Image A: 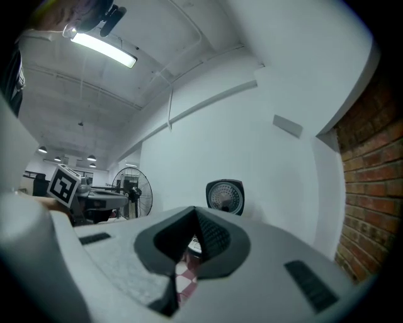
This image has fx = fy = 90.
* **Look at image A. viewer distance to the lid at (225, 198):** 59 cm
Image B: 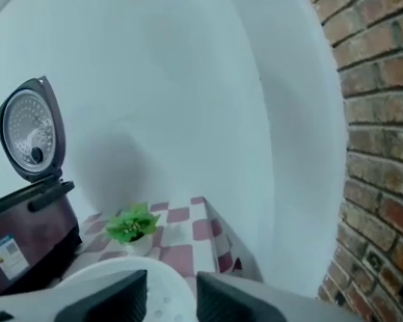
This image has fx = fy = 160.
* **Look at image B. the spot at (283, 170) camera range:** 35 cm
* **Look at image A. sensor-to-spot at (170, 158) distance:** 125 cm
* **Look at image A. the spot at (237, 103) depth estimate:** 83 cm
